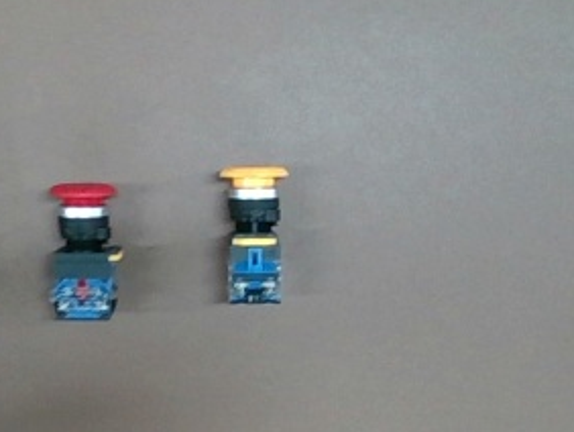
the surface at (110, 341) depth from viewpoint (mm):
474
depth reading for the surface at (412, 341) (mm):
492
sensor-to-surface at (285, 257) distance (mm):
482
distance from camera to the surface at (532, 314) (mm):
498
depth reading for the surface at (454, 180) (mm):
490
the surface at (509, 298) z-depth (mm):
496
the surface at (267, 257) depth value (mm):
449
